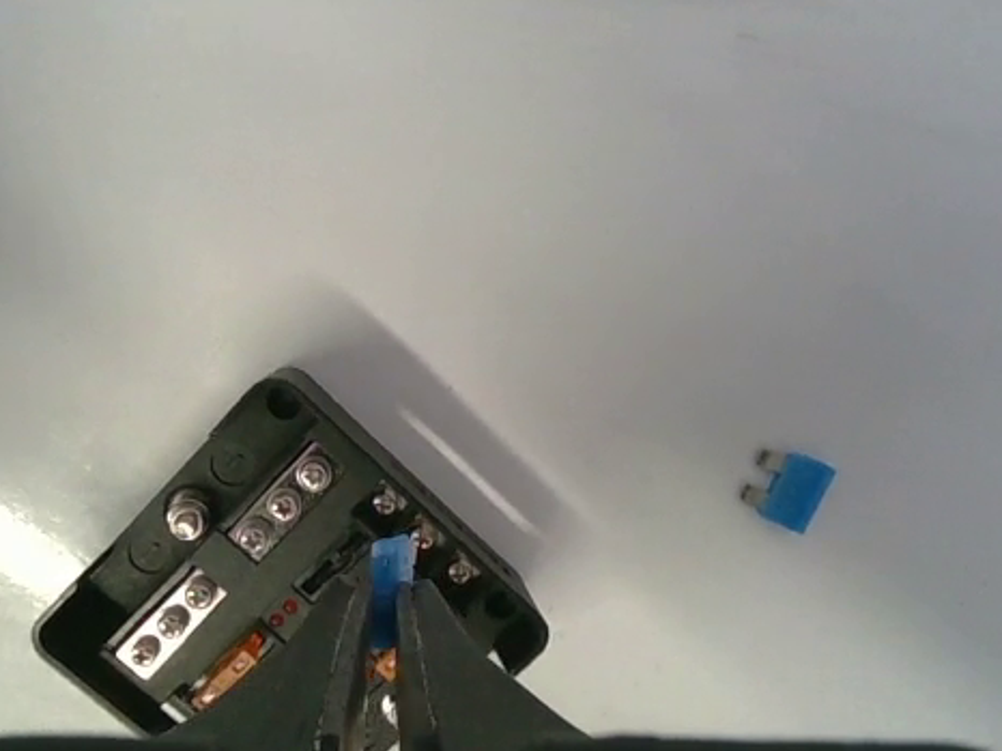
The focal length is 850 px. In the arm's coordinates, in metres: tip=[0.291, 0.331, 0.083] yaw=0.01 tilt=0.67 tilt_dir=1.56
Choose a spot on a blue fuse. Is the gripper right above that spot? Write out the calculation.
Blue fuse: at (800, 483)
Where the gripper would land: (365, 596)
Offset right in the picture ≈ 0.109 m
Offset up in the picture ≈ 0.007 m
Picture right, in the arm's axes = (cos(yaw), sin(yaw)) = (cos(0.01), sin(0.01)) = (1.000, 0.010)
Picture up, in the arm's axes = (-sin(yaw), cos(yaw)) = (-0.010, 1.000)
Move = offset right · picture right + offset up · picture up = 0.109 · (1.000, 0.010) + 0.007 · (-0.010, 1.000) = (0.109, 0.008) m
Target = tip + move = (0.291, 0.331) + (0.109, 0.008) = (0.400, 0.339) m
Length of the move = √(0.109² + 0.008²) = 0.109 m
Lined up (within 0.02 m)? 0.109 ≥ 0.02, so no
